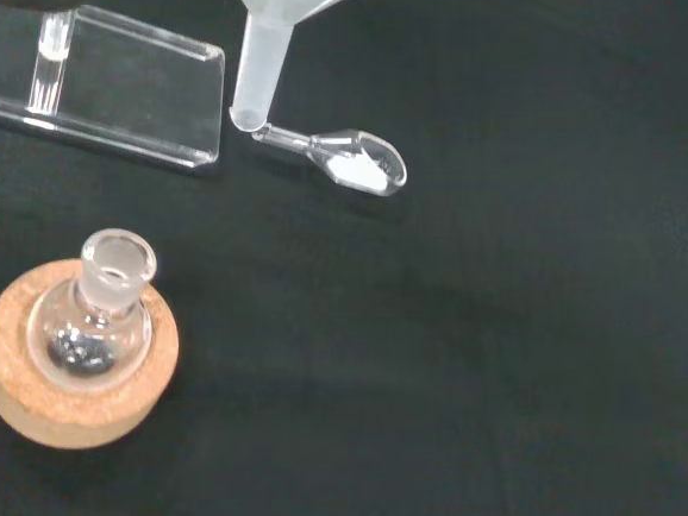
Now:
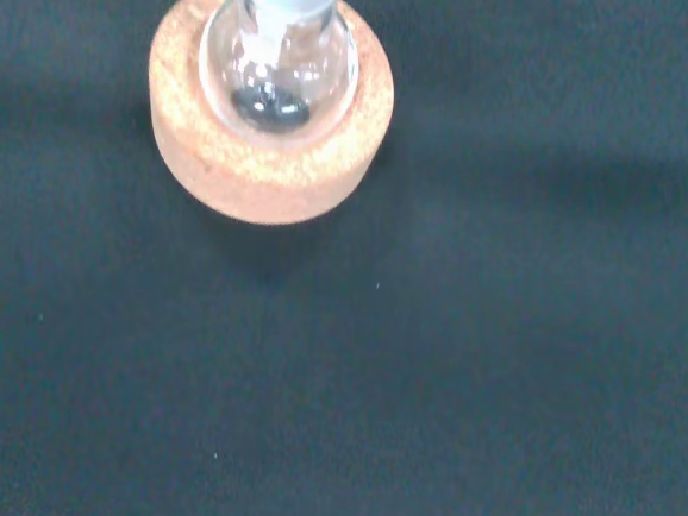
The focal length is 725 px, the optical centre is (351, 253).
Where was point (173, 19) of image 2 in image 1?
[9, 295]
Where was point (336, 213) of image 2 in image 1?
[129, 436]
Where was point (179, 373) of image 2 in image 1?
out of view
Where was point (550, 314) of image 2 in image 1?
[294, 513]
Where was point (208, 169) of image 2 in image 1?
[27, 411]
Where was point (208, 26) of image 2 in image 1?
[38, 303]
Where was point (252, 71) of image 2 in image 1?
[68, 337]
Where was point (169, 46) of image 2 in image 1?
[4, 316]
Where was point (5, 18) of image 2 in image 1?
out of view
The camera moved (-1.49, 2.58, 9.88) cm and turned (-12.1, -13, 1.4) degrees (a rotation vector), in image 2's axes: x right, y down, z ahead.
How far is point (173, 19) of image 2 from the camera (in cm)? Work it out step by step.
Match in image 1: (9, 295)
Lens distortion: small
Corrected for the turn = (9, 295) rotated by (12.1, 13, -1.4) degrees = (191, 149)
Disparity in y = 149 - 19 = 130 px
Pixels from centre = 149 - 253 = -104 px
Depth = (focal length * move down - pixels from centre * move ahead) / disparity = (725 * 2.58 - (-104) * 9.88) / 130 = (1870.5 - (-1027.52)) / 130 = 2898.02 / 130 = 22.3 cm
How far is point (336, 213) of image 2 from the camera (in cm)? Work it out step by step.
Match in image 1: (129, 436)
Lens distortion: small
Corrected for the turn = (129, 436) rotated by (12.1, 13, -1.4) degrees = (307, 278)
Disparity in y = 278 - 213 = 65 px
Pixels from centre = 278 - 253 = 25 px
Depth = (focal length * move down - pixels from centre * move ahead) / disparity = (725 * 2.58 - 25 * 9.88) / 65 = (1870.5 - 247) / 65 = 1623.5 / 65 = 25.0 cm
